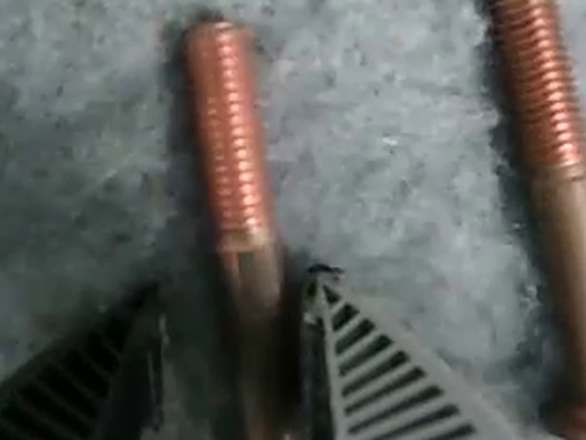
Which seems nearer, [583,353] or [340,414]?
[340,414]

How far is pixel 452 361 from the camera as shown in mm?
135

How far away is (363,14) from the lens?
0.123 meters

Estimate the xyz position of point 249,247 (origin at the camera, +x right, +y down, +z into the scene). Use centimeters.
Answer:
(-0.6, 0.4, 11.9)

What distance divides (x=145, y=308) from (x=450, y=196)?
0.159ft

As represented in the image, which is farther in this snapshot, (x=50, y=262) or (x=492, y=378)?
(x=492, y=378)

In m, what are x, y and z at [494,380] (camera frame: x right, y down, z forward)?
(0.031, 0.025, 0.138)

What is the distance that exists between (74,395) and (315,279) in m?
0.037

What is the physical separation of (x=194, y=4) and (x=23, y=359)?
55 mm

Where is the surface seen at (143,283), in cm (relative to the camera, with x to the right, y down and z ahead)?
(-2.1, 0.9, 12.0)

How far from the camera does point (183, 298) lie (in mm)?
122

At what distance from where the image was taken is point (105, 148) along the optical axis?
0.376ft

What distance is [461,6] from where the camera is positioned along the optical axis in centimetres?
12.8

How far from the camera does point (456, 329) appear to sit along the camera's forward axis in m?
0.134

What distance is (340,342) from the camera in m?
0.114

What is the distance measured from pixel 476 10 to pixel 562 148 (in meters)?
0.024

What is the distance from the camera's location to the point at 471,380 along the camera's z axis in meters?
0.137

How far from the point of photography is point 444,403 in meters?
0.105

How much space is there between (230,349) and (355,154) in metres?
0.034

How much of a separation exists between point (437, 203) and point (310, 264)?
0.021 meters

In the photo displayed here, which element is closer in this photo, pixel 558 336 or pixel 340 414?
pixel 340 414
